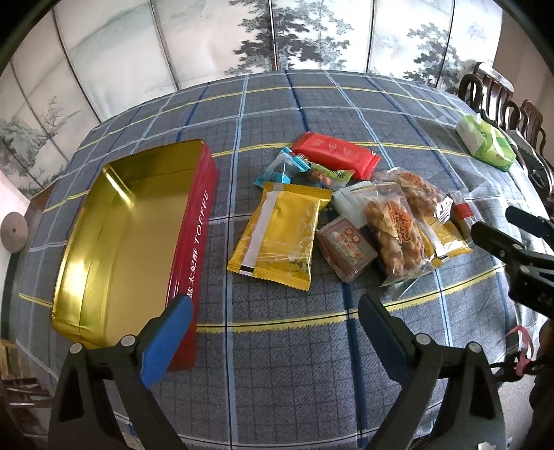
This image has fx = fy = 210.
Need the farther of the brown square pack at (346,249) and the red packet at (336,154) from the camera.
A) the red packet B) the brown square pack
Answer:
A) the red packet
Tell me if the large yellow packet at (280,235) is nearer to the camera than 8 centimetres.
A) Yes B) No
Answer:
B) No
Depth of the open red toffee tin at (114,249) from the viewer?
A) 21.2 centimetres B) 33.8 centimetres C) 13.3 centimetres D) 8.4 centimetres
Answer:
A) 21.2 centimetres
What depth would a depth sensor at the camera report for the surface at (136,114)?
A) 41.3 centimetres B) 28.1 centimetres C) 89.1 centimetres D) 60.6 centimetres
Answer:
A) 41.3 centimetres
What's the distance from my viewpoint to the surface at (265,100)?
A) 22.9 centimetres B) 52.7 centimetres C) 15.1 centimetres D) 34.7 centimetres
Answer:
D) 34.7 centimetres
